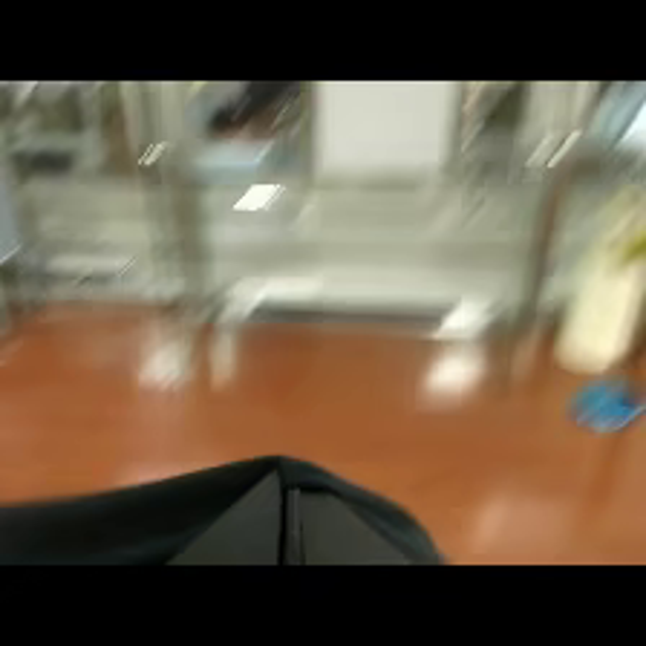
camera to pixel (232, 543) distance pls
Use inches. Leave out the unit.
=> 5.5
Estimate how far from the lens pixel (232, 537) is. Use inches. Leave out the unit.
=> 5.6
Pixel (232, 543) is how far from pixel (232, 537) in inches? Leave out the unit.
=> 0.1
